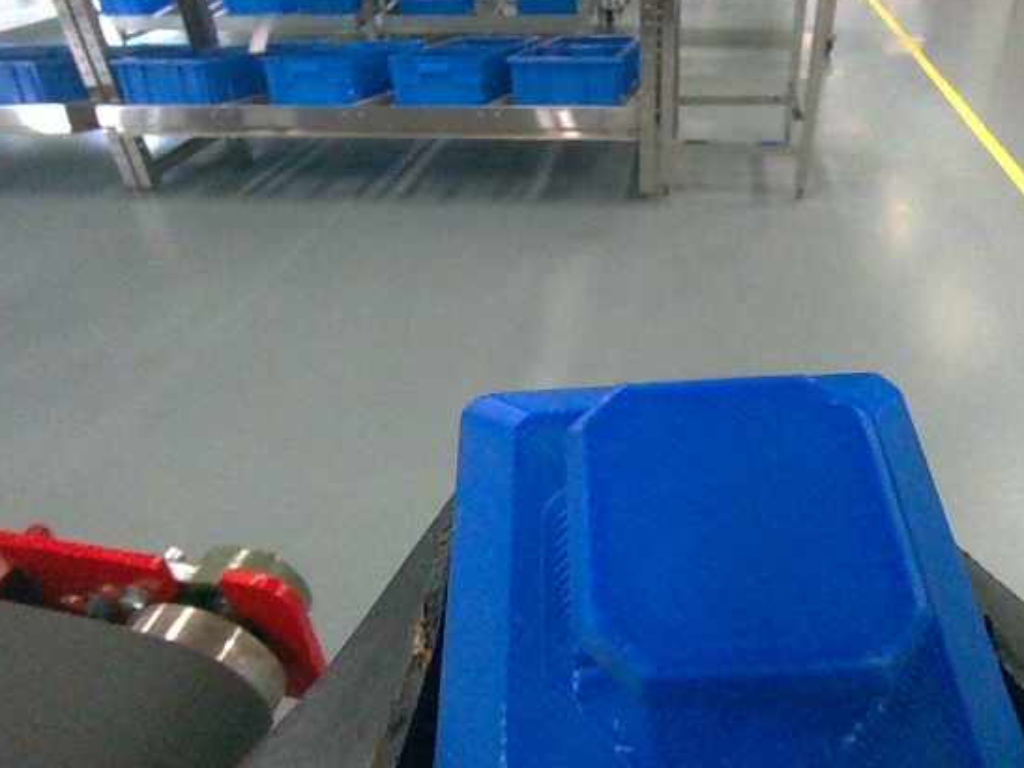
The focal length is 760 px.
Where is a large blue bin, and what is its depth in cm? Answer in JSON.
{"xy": [708, 572], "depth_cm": 6.3}
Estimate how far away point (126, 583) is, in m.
0.389
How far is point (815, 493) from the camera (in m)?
0.068
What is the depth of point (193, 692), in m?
0.338
